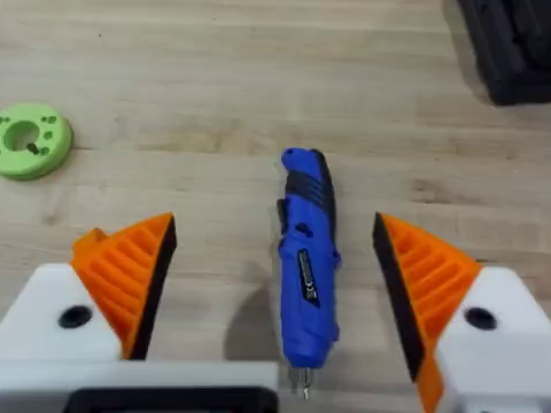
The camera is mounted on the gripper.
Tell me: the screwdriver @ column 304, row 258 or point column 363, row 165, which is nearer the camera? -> screwdriver @ column 304, row 258
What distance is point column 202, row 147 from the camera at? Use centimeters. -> 45.6
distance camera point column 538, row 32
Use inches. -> 15.4
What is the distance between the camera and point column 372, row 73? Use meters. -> 0.491
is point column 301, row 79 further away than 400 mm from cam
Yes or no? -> yes
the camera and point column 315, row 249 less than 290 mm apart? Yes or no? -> no
